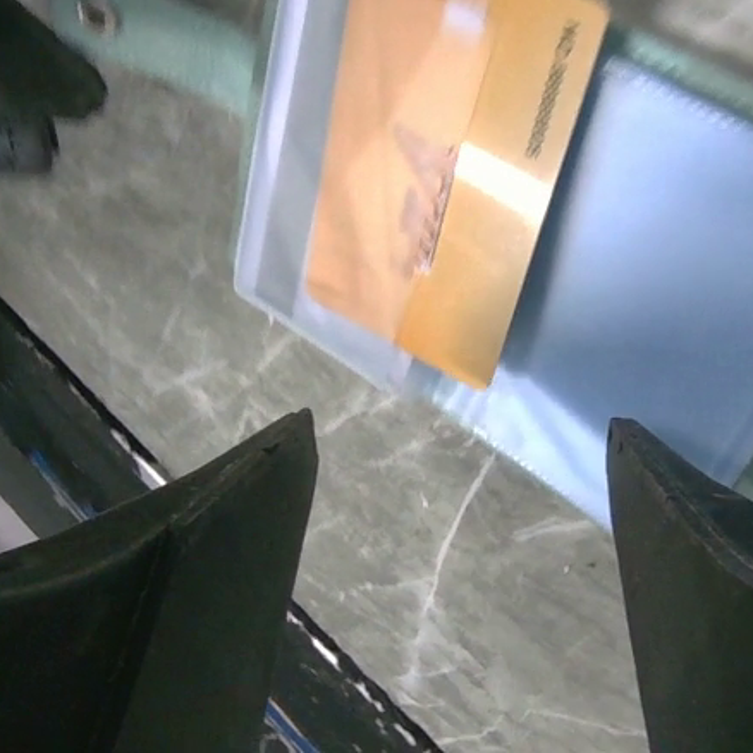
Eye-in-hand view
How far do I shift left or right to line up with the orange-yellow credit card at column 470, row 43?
That's 0.1 inches to the right.
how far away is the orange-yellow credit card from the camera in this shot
It's about 5.6 inches away.
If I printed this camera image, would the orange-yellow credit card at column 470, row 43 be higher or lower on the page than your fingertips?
The orange-yellow credit card at column 470, row 43 is higher in the camera image.
